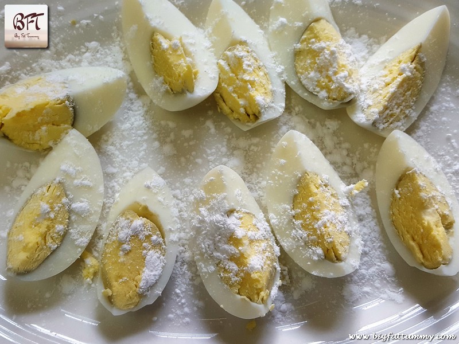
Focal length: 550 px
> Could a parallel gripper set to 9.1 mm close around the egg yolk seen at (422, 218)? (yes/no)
no
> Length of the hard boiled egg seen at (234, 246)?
52 mm
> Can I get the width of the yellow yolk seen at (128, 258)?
20 mm
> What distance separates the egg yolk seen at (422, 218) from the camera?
189 mm
